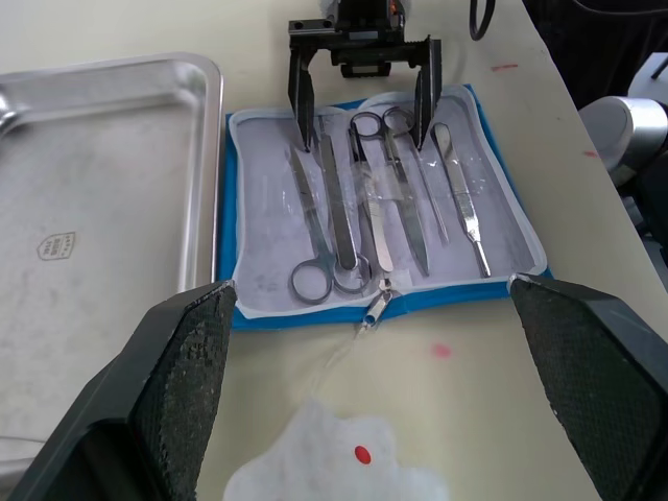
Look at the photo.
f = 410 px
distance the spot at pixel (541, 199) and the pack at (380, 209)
The distance of the spot at pixel (541, 199) from the pack at (380, 209) is about 9.9 cm.
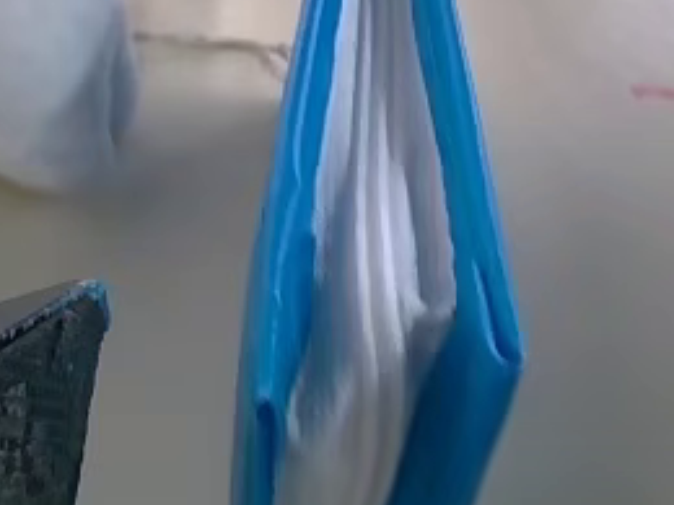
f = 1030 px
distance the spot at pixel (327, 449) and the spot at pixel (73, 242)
The distance of the spot at pixel (327, 449) from the spot at pixel (73, 242) is about 12.0 cm.
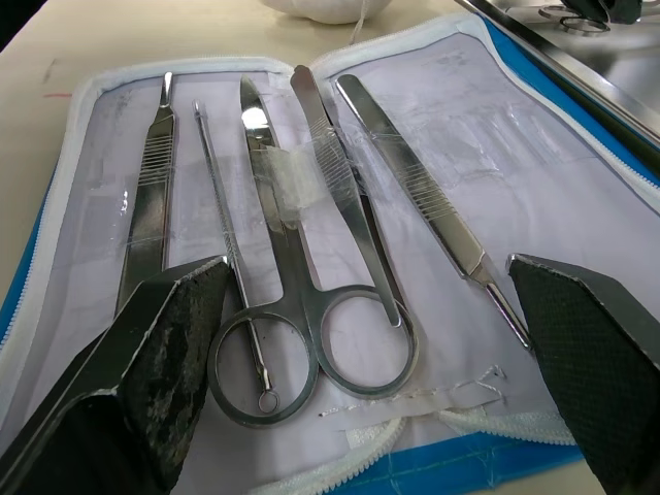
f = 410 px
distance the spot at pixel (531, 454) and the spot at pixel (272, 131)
The distance of the spot at pixel (531, 454) from the spot at pixel (272, 131) is about 12.2 cm.
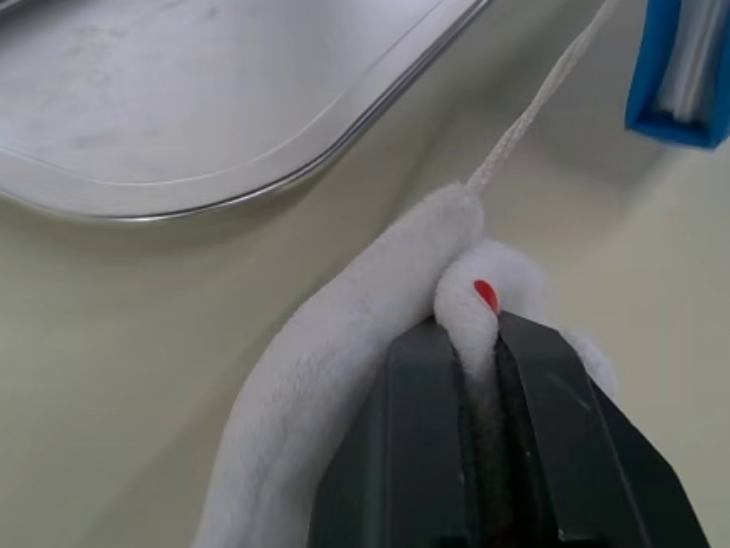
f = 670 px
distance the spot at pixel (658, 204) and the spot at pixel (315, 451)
The distance of the spot at pixel (658, 204) from the spot at pixel (315, 451) is about 12.7 cm.
